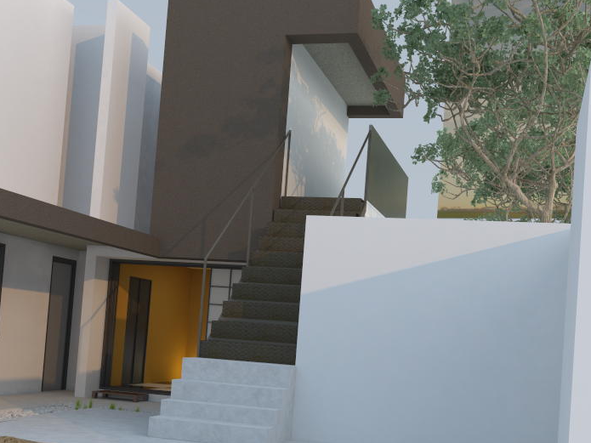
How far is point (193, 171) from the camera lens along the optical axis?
10467 millimetres

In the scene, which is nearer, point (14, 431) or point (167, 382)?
point (14, 431)

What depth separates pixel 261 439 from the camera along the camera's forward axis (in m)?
6.58

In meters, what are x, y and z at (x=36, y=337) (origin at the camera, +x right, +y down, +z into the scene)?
(-3.75, 1.69, 11.08)

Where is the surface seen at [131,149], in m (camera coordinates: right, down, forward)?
(-2.51, -1.09, 11.99)

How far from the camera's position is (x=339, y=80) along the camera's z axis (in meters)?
12.4

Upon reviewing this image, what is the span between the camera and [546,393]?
6620mm

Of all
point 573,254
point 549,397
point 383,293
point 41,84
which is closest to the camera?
point 573,254

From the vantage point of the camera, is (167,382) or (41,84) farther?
(167,382)

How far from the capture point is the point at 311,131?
1164 centimetres

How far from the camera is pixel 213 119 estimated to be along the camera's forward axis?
10497mm

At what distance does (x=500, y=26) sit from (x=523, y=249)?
2559 millimetres

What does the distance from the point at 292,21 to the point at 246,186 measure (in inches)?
89.5

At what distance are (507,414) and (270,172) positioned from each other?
4.78 metres

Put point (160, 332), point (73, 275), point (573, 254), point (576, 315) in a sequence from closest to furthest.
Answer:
point (576, 315) < point (573, 254) < point (73, 275) < point (160, 332)

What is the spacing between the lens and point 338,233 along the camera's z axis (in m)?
7.47

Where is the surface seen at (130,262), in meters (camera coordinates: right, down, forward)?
(-2.43, 0.62, 11.32)

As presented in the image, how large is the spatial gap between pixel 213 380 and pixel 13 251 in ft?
14.9

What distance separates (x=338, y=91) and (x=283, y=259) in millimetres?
4745

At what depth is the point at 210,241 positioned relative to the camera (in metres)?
10.2

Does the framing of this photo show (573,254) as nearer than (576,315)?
No

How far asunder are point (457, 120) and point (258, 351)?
51.8 feet

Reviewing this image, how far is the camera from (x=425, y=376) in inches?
275
